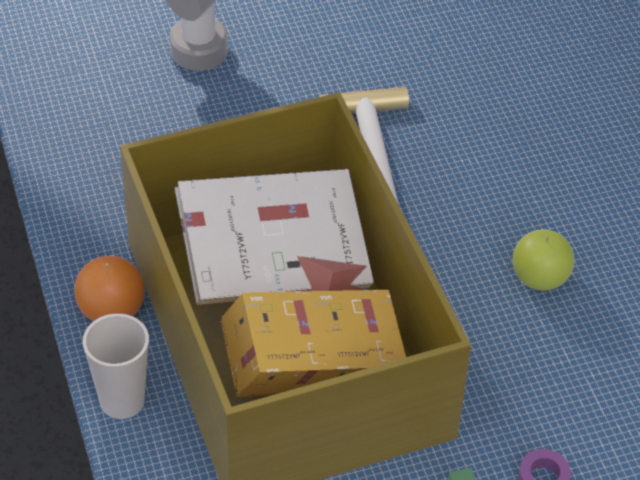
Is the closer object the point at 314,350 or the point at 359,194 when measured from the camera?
the point at 314,350

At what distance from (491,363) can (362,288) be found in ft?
0.563

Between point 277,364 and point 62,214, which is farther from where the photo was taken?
point 62,214

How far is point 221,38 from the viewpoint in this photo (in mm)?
2269

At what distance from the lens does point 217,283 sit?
1.890 metres

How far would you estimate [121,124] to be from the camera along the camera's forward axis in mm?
2216

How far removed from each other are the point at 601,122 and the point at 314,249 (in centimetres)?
49.4

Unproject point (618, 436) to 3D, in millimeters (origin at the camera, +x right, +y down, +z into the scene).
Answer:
(325, 214, 1933)

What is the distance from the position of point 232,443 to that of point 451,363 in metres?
0.237

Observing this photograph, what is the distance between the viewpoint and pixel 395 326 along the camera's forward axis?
6.191 feet

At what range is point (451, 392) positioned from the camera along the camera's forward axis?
185.0 centimetres

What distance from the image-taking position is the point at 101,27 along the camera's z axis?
2.328 metres

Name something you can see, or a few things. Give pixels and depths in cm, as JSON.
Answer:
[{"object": "box", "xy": [307, 337], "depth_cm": 183.3}]

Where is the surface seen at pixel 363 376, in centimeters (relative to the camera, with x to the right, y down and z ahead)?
(4.3, 13.6, 176.9)

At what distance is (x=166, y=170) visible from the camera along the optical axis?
2.008m

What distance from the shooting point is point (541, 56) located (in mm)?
2312

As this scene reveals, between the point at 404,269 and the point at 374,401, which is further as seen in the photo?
the point at 404,269

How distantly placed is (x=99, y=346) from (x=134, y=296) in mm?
96
